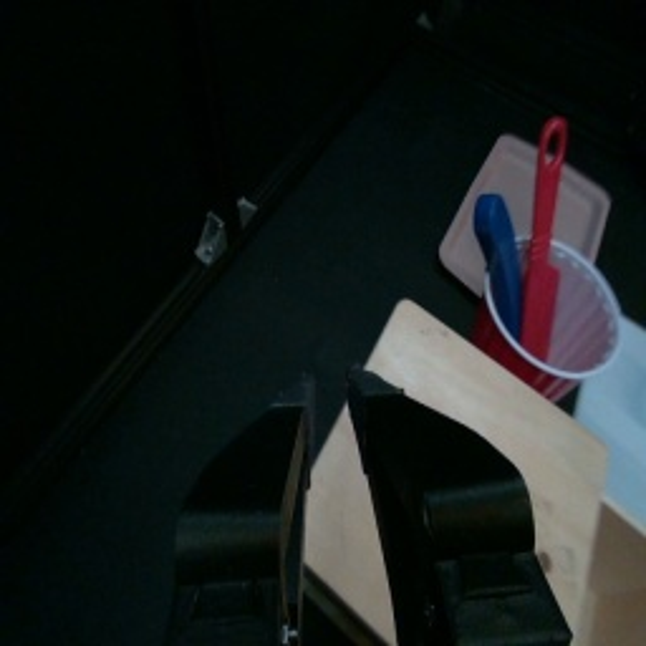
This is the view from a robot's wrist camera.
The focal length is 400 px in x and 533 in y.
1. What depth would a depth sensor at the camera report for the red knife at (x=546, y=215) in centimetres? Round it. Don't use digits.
thirty centimetres
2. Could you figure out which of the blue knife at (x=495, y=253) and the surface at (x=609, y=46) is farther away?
the surface at (x=609, y=46)
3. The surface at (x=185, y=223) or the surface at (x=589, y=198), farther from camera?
the surface at (x=589, y=198)
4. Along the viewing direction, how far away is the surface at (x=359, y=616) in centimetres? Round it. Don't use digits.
twenty-two centimetres
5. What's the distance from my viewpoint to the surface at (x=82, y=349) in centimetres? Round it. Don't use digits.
thirty-six centimetres
